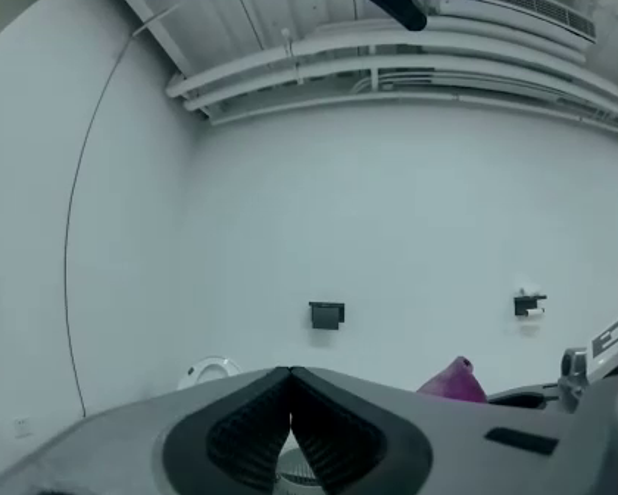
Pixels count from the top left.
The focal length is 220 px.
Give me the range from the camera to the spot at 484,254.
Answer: 109.9cm
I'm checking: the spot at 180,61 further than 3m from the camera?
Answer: nope
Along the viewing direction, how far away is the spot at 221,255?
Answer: 137.0cm
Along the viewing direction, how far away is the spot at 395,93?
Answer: 140.2cm
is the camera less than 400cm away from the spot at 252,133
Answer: yep
